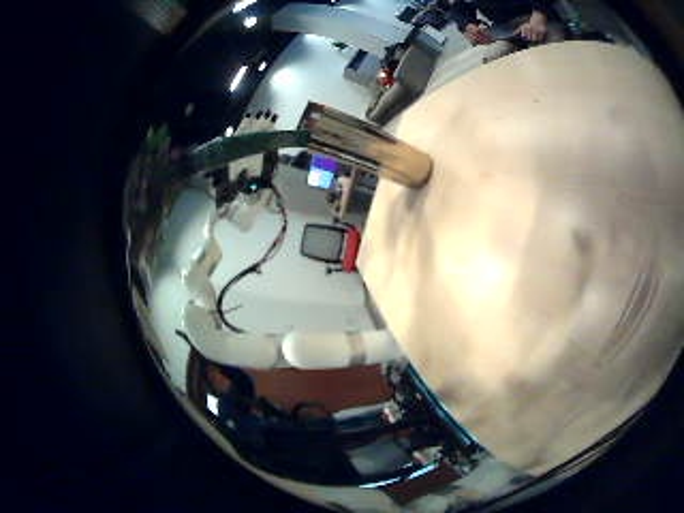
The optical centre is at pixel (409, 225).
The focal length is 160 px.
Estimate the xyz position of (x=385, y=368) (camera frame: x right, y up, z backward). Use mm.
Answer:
(-78, -442, -387)

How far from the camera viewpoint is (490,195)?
0.240 metres

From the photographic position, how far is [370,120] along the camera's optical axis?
130.52 inches

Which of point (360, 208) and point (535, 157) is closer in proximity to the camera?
point (535, 157)

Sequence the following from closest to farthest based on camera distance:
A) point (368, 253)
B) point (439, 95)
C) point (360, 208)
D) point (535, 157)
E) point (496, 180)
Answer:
point (535, 157), point (496, 180), point (439, 95), point (368, 253), point (360, 208)

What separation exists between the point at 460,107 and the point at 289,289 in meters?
2.185

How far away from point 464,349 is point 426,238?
229 mm

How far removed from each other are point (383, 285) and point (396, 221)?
0.200 metres

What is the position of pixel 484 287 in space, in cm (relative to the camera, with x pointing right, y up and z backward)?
(10.9, -9.2, -21.7)

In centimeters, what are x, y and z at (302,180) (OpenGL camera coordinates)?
(-156.2, 65.4, -198.5)

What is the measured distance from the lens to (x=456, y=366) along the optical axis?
0.208m

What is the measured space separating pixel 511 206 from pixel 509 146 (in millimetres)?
104

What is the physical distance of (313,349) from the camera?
26.9 cm

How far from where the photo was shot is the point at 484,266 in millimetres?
225

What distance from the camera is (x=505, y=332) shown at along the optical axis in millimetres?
170

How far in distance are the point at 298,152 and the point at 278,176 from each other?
1.082m

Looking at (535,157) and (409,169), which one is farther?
(409,169)

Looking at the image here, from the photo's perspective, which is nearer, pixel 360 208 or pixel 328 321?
pixel 328 321

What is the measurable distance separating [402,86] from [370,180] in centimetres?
168.6

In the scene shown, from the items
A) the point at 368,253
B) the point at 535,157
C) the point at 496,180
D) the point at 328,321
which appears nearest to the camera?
the point at 535,157

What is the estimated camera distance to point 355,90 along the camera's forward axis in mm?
3114

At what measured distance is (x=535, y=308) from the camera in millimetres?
149

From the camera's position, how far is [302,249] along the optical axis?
1701 mm
